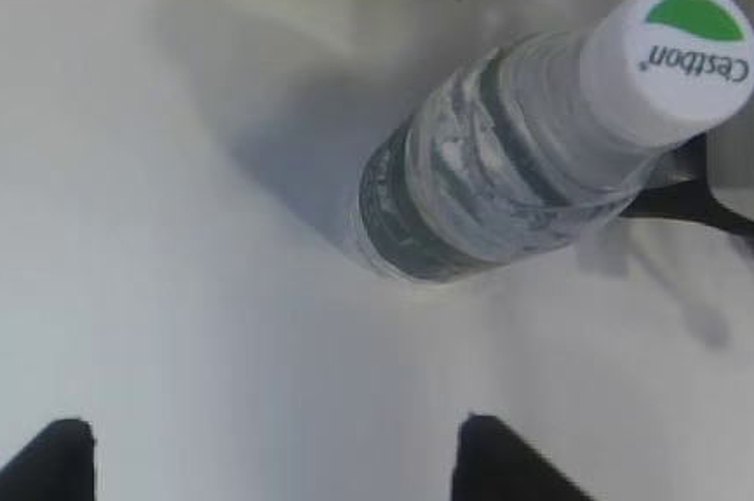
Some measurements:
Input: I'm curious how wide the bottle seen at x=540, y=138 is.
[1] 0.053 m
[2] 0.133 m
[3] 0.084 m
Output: [1] 0.053 m
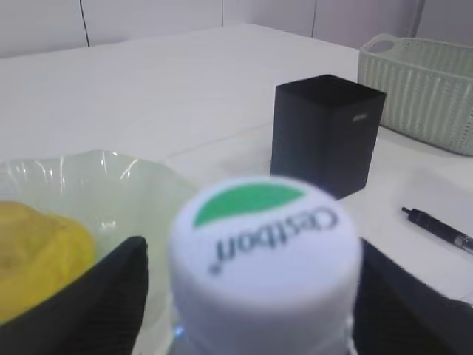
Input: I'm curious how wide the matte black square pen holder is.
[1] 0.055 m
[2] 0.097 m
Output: [2] 0.097 m
